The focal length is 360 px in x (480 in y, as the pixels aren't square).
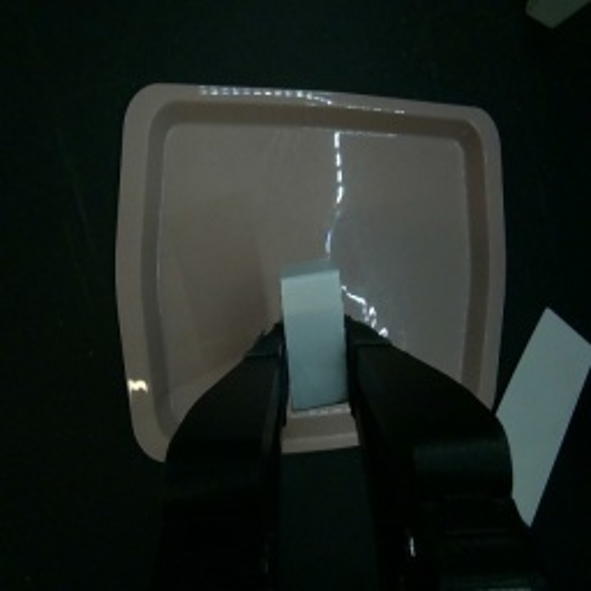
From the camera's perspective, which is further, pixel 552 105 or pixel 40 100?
pixel 552 105

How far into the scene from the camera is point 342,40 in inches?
7.92

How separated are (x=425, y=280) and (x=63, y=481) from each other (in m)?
0.21

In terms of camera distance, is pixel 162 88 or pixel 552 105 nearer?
pixel 162 88

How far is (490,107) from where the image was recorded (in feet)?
0.72

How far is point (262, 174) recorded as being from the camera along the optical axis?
19.1 centimetres

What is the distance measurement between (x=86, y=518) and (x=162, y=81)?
169mm

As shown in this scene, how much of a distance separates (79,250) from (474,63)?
0.772 ft

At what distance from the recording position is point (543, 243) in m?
0.23

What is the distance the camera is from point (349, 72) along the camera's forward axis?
20.2cm

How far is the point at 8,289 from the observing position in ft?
0.56

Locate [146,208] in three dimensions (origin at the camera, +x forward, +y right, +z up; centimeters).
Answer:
(17.6, -7.3, 3.1)

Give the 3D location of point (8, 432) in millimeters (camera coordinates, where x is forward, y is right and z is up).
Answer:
(172, -139, -50)

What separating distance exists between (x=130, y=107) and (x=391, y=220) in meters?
0.14

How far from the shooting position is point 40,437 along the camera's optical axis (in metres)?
0.17

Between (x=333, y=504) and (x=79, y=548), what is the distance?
0.13 meters

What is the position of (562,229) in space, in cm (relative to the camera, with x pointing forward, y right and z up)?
(23.1, 17.0, 3.1)

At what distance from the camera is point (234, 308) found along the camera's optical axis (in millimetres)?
189

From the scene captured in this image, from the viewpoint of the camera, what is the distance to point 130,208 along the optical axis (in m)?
0.17

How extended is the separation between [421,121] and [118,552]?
233mm
